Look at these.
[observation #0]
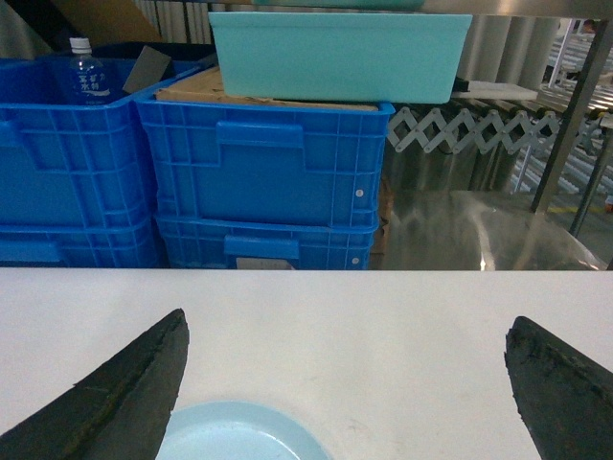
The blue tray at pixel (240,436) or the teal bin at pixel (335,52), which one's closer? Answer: The blue tray is nearer the lens.
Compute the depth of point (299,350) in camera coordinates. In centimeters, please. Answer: Approximately 40.6 cm.
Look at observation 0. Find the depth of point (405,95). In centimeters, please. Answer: That's 50.1 cm.
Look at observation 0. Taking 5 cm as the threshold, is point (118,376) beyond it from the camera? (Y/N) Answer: Y
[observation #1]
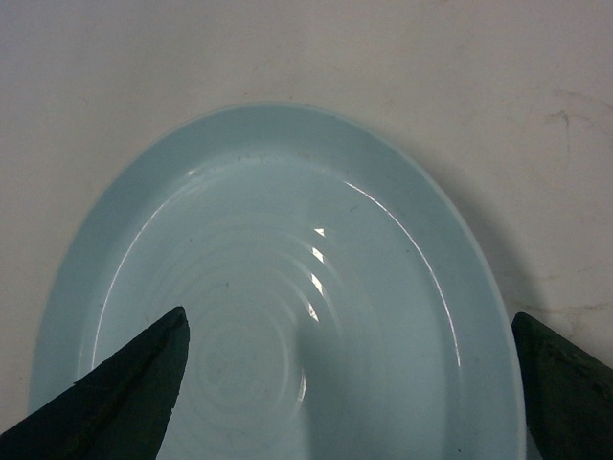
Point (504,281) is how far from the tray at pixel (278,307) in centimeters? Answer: roughly 7.0 cm
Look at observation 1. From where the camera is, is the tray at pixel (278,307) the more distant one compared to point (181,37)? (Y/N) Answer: N
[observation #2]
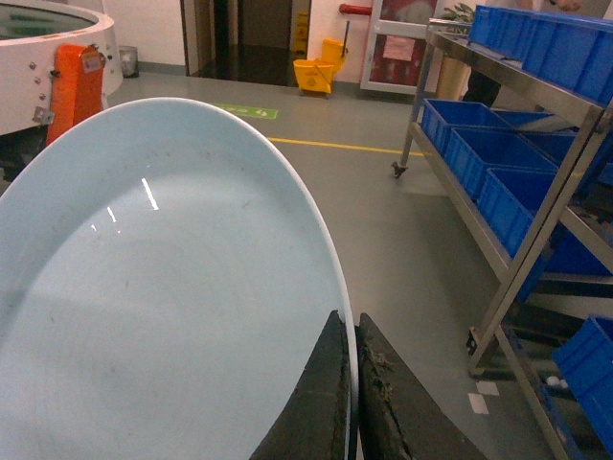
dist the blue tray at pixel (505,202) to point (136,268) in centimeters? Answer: Roughly 137.0 cm.
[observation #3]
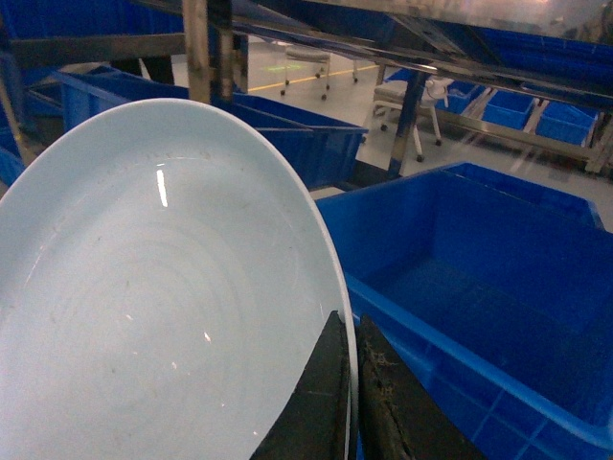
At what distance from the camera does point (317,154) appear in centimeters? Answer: Looks like 102.0 cm.
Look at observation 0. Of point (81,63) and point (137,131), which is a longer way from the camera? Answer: The more distant is point (81,63).
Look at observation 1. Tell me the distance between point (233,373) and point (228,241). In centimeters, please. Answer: 4.8 cm or so.
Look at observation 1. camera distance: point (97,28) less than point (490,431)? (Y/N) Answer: N
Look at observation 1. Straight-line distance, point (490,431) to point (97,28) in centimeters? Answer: I'd say 27.4 cm.
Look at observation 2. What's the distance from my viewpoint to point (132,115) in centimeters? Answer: Roughly 13.7 cm.
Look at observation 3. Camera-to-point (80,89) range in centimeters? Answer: Point (80,89) sits about 77.3 cm away.
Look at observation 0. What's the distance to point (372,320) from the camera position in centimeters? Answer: Close to 44.9 cm.
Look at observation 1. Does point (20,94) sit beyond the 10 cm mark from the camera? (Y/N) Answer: Y
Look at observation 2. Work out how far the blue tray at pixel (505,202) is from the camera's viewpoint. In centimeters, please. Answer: 130.0 cm.
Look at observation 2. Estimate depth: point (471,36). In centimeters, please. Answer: Somewhere near 197.9 cm.
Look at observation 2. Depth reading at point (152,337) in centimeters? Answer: Its depth is about 13.4 cm.
